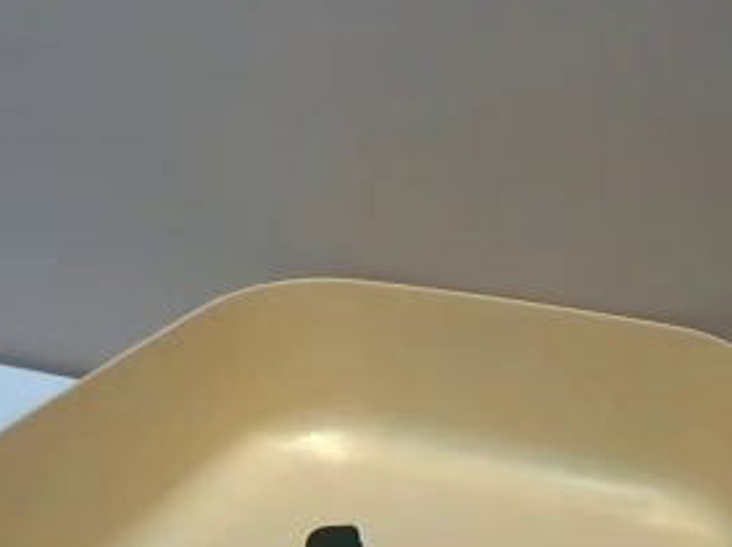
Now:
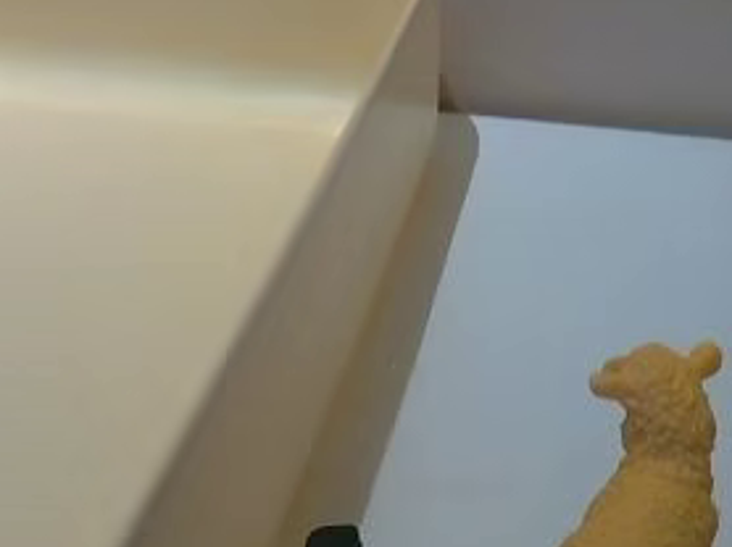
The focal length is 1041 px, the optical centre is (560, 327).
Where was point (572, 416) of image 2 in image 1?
out of view
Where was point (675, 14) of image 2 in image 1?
out of view
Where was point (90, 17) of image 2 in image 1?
[459, 403]
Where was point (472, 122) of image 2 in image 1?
out of view
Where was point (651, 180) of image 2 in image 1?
out of view
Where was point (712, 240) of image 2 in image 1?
out of view
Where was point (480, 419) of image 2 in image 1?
out of view
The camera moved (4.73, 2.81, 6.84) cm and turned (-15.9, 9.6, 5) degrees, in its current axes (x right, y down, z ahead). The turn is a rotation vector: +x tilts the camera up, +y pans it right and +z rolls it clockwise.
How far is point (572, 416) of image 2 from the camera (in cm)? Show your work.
Match in image 1: out of view, so can't triangulate
Estimated depth ≈ 28.1 cm
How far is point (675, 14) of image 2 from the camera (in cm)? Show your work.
Match in image 1: out of view, so can't triangulate
Estimated depth ≈ 36.4 cm
